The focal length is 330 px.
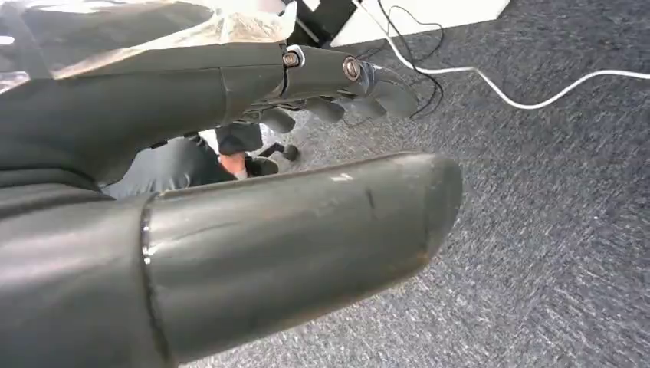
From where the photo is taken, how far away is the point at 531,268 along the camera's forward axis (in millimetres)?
568

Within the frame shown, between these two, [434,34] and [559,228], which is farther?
[434,34]

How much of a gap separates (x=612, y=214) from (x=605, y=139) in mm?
152

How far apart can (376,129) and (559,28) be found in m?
0.520

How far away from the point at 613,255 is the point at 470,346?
0.883 feet

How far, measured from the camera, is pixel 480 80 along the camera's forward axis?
85.4 centimetres

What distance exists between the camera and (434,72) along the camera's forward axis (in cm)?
98.7

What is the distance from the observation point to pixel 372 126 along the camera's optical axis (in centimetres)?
106.1

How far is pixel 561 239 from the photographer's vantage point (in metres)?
0.561

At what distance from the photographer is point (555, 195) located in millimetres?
602

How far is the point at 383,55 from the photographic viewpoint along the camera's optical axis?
3.945 feet

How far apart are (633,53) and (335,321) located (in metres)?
0.838

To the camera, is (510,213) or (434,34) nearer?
(510,213)

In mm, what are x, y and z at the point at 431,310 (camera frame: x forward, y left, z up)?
(644, -199, -245)

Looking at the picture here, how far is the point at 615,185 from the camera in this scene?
21.61 inches

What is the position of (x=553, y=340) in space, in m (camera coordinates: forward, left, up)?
(0.499, -0.342, -0.238)

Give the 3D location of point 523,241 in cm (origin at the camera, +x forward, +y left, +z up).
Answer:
(59.9, -35.5, -10.2)

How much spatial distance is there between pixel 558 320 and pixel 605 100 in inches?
17.03

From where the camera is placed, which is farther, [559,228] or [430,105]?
[430,105]

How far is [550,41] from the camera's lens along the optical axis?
77.5 cm

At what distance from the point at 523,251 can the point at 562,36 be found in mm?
535
